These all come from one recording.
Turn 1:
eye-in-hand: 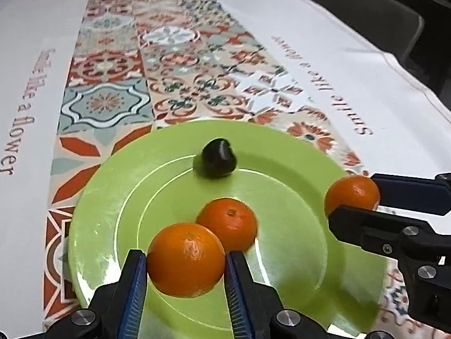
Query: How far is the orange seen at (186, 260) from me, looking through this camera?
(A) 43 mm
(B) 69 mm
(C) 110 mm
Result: C
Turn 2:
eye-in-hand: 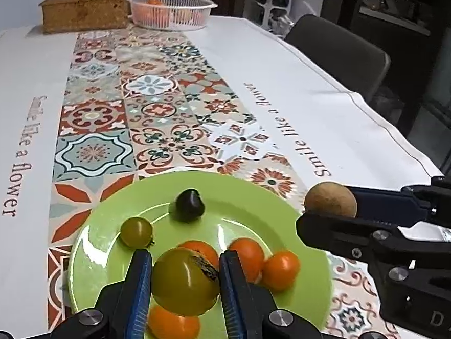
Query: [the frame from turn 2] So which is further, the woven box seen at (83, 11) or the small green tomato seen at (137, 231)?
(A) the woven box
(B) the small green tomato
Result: A
